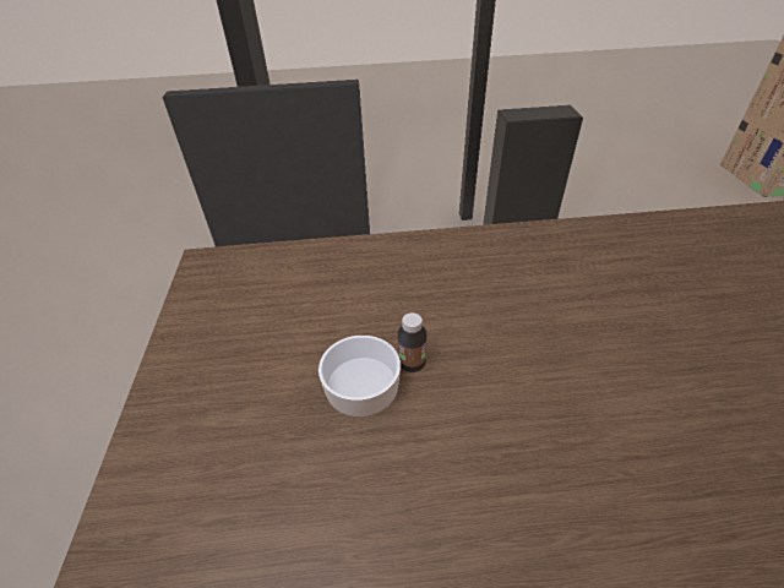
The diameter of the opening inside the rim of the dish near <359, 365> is 11.7 cm.
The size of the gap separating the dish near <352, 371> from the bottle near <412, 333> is 0.9 cm.
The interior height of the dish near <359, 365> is 4.8 cm.
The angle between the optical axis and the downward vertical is 47°.
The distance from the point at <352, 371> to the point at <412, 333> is 13.0 cm.
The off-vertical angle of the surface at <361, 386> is 90°.
